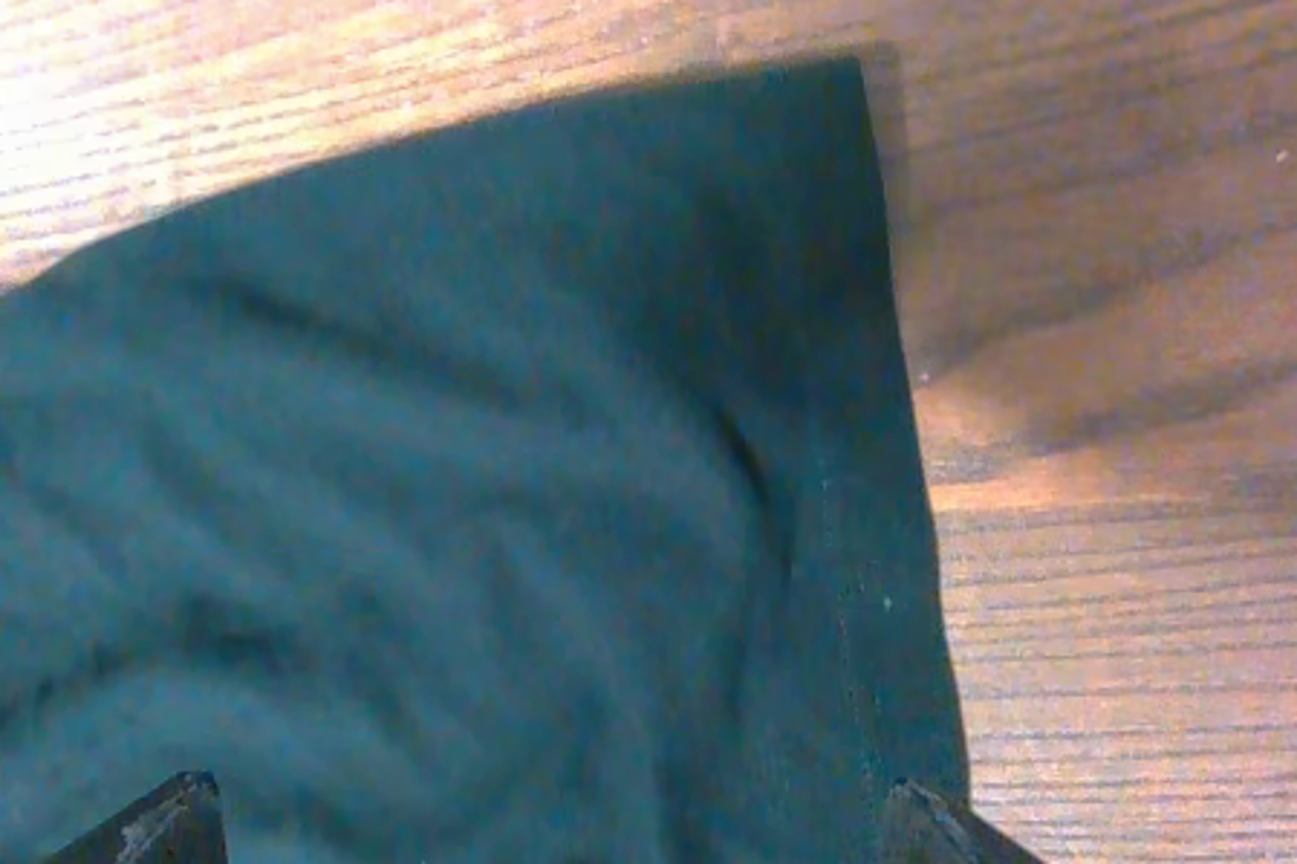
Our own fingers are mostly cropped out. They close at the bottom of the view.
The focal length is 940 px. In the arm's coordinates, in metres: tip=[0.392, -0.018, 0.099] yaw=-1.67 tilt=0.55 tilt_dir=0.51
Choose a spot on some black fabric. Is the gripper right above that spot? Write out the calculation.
Black fabric: pixel (382, 507)
Spot straight below the gripper: (726, 681)
Gap right in the picture ~ -0.082 m
Gap up in the picture ~ 0.036 m
Picture right, in the arm's axes = (cos(yaw), sin(yaw)) = (cos(-1.67), sin(-1.67)) = (-0.099, -0.995)
Picture up, in the arm's axes = (-sin(yaw), cos(yaw)) = (0.995, -0.099)
Move = gap right * picture right + gap up * picture up = -0.082 * (-0.099, -0.995) + 0.036 * (0.995, -0.099) = (0.044, 0.078) m
Target = tip + move = (0.392, -0.018) + (0.044, 0.078) = (0.436, 0.060) m
Length of the move = sqrt(0.044**2 + 0.078**2) = 0.090 m
Lined up (within 0.02 m)? 0.090 >= 0.02, so no
